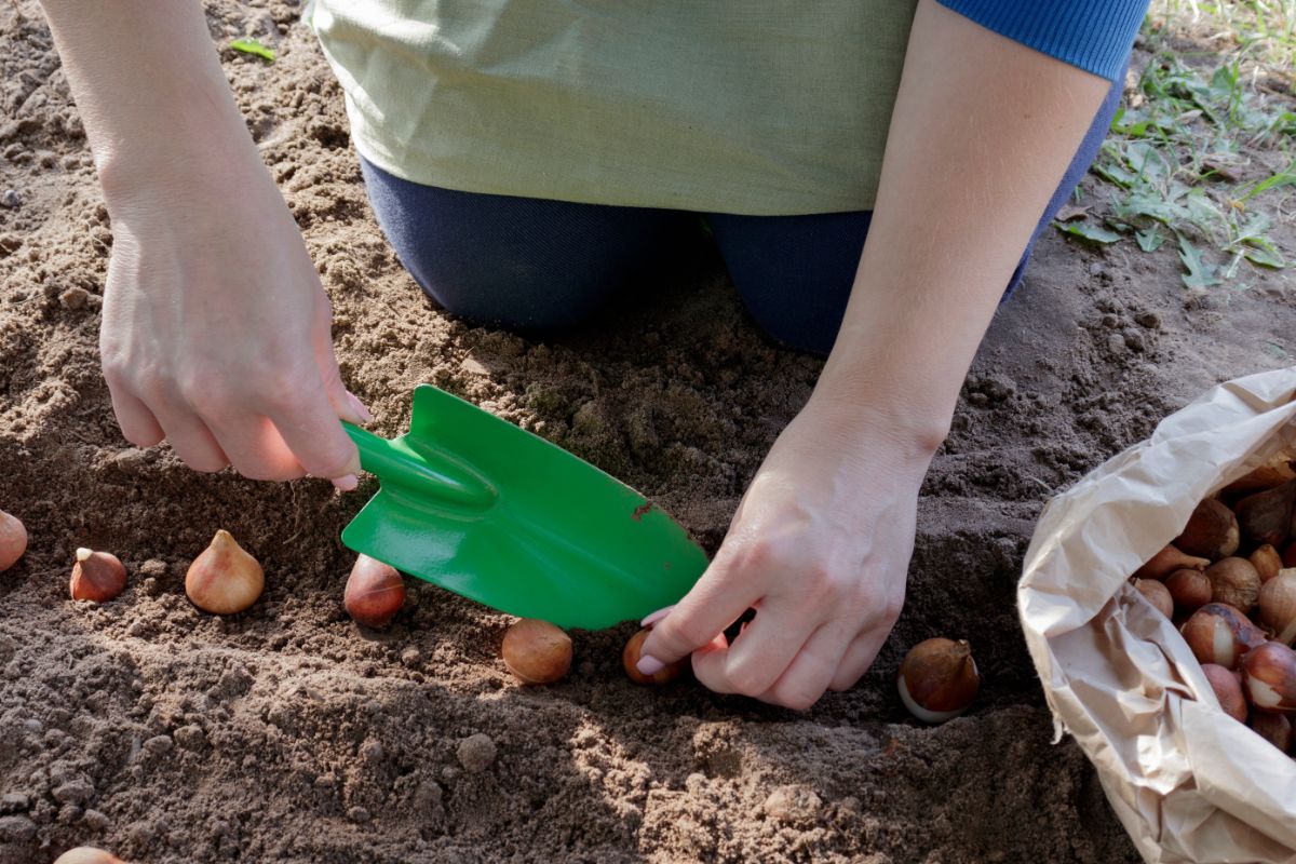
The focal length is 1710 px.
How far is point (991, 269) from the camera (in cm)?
70.1
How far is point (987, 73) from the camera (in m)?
0.687
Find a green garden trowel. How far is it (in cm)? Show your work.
Position in the image: (516, 520)
Edge pixels: (348, 432), (689, 586)
Apparent size = sqrt((689 - 348)^2 + (586 - 432)^2) = 374 px
Real size ≈ 17.0 cm
Depth = focal length * real size / apparent size = 1710 * 17.0 / 374 = 77.7 cm
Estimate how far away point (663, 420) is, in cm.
86.8
